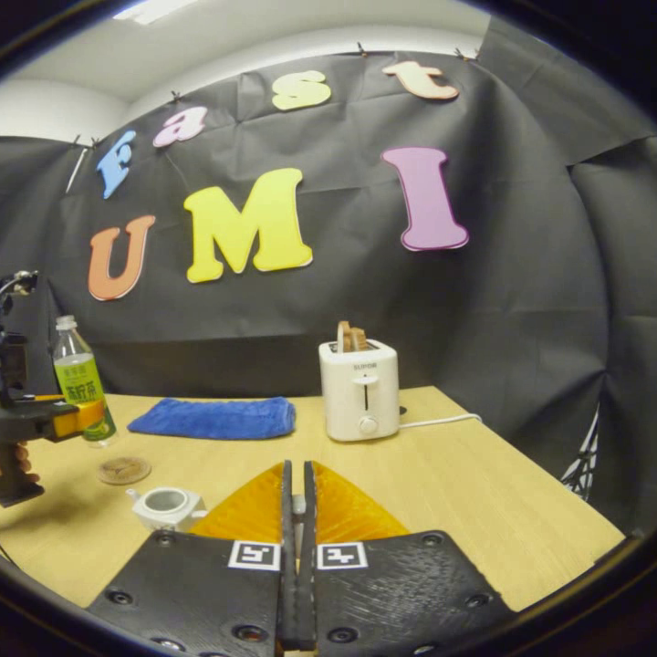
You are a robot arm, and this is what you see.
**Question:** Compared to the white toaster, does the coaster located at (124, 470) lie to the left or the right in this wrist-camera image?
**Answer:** left

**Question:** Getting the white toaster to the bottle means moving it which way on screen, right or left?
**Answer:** left

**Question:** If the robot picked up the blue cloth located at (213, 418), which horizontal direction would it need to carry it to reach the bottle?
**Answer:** left

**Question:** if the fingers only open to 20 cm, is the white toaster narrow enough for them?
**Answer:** yes

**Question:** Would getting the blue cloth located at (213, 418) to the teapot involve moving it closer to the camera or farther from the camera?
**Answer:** closer

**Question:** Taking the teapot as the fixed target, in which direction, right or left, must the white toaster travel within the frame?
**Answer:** left

